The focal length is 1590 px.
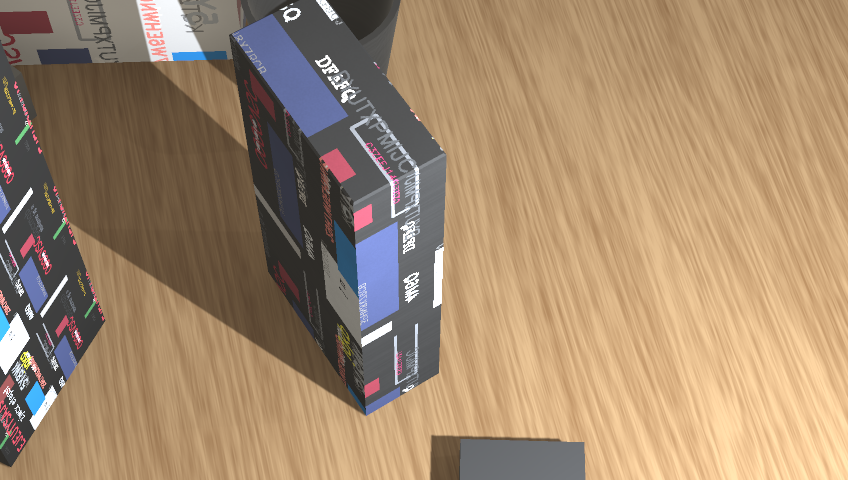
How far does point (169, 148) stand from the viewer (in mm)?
767

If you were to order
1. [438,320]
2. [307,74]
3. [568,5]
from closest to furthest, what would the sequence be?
[307,74], [438,320], [568,5]

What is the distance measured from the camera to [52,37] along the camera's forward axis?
77.1 cm

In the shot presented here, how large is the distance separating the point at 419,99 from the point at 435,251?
190 mm

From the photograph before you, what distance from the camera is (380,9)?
29.07 inches

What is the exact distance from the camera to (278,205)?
64.4cm

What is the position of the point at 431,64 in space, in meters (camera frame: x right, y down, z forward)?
(0.004, -0.087, 0.792)

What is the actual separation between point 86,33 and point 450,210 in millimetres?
196

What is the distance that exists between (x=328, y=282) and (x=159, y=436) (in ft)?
0.394

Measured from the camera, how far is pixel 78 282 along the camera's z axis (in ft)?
2.216

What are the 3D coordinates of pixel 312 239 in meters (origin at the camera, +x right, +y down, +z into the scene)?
(-0.043, 0.000, 0.620)

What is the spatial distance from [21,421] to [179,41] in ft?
0.681

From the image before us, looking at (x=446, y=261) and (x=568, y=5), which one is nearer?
(x=446, y=261)

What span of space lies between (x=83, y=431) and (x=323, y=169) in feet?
0.697

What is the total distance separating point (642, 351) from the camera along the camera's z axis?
2.348 feet

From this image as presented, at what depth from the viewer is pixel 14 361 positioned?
2.121 ft

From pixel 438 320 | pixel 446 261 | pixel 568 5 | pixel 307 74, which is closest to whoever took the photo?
pixel 307 74

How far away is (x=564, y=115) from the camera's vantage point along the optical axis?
0.778 meters

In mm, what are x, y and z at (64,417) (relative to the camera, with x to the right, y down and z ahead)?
(-158, 78, 698)

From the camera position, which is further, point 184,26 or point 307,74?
point 184,26

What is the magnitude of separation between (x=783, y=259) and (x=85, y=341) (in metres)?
0.321

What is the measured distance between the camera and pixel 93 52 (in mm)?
782

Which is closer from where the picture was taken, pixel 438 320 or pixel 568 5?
pixel 438 320
